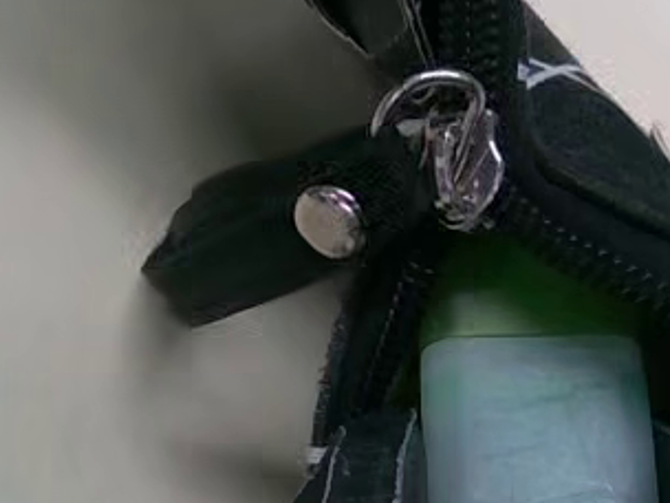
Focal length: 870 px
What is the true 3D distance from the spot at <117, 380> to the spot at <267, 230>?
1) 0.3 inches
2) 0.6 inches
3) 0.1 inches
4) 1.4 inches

4)

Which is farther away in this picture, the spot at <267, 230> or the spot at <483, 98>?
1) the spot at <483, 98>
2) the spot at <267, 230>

2)

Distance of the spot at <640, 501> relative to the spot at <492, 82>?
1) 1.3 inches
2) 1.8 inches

2)

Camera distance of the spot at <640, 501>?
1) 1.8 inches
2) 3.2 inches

2)

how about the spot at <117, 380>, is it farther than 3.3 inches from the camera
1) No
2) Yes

2)

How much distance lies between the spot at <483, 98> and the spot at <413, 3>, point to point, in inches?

0.9 inches

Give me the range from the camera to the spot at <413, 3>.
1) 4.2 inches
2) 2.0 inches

1)

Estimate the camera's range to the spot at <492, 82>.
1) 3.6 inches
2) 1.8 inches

1)

